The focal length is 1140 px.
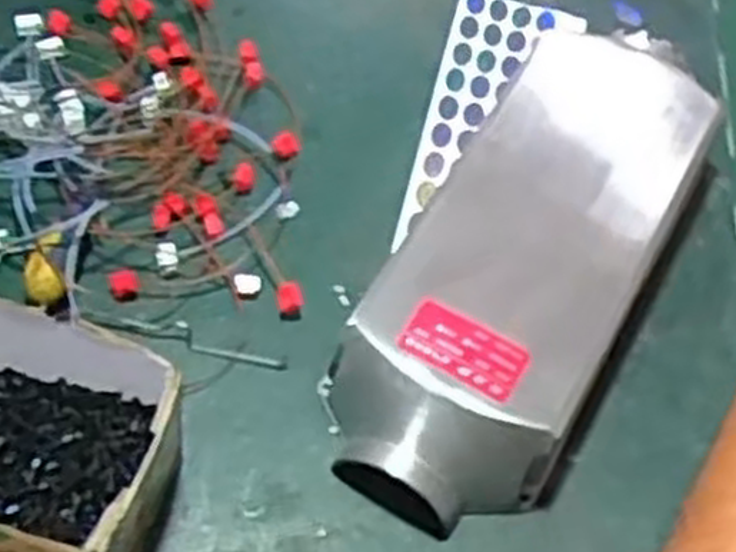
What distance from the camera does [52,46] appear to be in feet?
2.630

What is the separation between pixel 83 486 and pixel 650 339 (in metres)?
0.355

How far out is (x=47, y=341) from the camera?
0.593 m

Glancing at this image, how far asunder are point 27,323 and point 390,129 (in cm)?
31.4

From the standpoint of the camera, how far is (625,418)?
69.0 cm

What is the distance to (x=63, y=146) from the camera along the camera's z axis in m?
0.713

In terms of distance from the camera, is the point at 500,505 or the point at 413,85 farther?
the point at 413,85

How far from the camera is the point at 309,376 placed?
2.244 feet

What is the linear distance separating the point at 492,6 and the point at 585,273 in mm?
283

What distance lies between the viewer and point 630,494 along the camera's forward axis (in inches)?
26.35

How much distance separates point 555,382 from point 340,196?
0.210m

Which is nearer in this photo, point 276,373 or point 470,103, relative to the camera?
point 276,373

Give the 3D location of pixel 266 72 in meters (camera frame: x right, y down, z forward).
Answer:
(-0.073, -0.146, 0.813)

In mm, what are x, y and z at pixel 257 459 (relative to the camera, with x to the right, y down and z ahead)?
(-63, 105, 654)

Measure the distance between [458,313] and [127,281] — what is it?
8.26 inches

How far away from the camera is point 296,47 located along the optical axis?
0.835 m

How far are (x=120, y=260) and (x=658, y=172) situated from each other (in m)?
0.340

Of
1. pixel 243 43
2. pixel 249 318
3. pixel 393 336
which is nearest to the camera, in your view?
pixel 393 336

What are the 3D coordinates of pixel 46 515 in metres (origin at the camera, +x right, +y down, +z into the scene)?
(-0.167, 0.124, 0.585)

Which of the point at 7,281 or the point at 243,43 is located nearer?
the point at 7,281

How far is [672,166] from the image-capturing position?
721mm

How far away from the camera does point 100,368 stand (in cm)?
60.5

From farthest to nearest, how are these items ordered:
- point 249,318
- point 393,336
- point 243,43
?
point 243,43, point 249,318, point 393,336
